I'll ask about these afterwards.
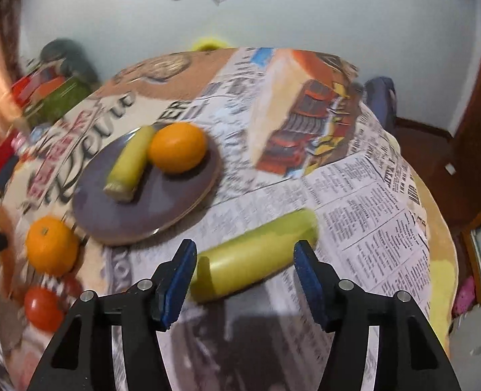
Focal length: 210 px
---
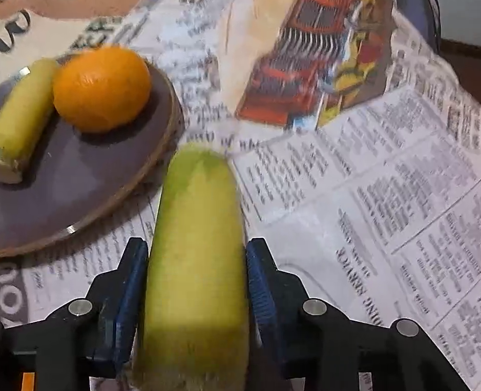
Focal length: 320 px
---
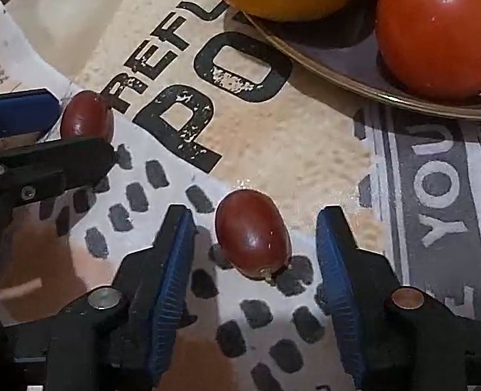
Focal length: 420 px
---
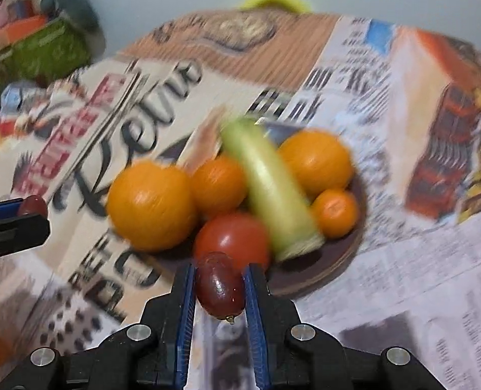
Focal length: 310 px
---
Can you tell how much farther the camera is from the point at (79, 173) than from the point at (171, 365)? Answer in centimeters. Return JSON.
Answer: {"answer_cm": 23.4}
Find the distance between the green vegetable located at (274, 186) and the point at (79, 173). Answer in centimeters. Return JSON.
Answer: {"answer_cm": 21.6}
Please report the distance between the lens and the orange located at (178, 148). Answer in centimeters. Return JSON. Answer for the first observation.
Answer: {"answer_cm": 19.7}
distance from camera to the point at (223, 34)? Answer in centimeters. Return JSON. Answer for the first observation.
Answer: {"answer_cm": 92.9}
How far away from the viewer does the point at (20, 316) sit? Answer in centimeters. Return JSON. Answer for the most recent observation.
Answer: {"answer_cm": 19.3}
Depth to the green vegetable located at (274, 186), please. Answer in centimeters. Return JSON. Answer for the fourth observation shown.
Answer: {"answer_cm": 20.5}
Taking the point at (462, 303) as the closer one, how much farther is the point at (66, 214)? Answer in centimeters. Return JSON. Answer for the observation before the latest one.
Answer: {"answer_cm": 3.8}
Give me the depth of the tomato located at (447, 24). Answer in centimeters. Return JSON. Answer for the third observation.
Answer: {"answer_cm": 10.1}
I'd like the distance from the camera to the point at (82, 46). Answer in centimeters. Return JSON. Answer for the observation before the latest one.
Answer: {"answer_cm": 18.7}
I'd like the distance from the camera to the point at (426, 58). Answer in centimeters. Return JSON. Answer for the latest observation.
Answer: {"answer_cm": 37.7}
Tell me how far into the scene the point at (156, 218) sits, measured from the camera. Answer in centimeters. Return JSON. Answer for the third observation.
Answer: {"answer_cm": 14.1}
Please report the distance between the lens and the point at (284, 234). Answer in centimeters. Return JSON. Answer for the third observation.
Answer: {"answer_cm": 12.3}
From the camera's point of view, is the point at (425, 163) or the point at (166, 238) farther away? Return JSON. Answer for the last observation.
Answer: {"answer": "point at (425, 163)"}
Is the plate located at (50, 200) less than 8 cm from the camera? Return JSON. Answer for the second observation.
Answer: {"answer": false}
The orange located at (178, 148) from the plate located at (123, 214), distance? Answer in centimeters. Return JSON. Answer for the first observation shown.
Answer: {"answer_cm": 9.2}
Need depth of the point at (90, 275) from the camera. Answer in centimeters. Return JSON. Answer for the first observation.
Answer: {"answer_cm": 15.5}
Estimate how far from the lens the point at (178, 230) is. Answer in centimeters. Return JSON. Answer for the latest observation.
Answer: {"answer_cm": 20.0}
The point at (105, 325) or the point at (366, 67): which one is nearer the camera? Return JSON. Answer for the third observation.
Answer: {"answer": "point at (105, 325)"}
